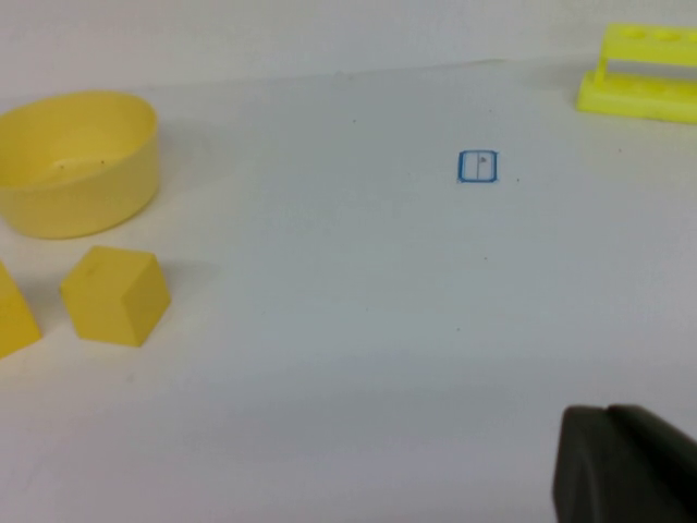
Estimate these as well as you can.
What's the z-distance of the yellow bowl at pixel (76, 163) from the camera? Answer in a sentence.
The depth is 19.7 inches.
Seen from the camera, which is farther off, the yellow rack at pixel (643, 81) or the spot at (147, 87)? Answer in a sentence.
The spot at (147, 87), it's more distant.
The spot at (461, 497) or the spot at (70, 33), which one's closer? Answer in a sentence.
The spot at (461, 497) is closest.
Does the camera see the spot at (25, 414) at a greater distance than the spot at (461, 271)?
No
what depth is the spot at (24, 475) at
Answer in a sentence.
That's 12.1 inches.
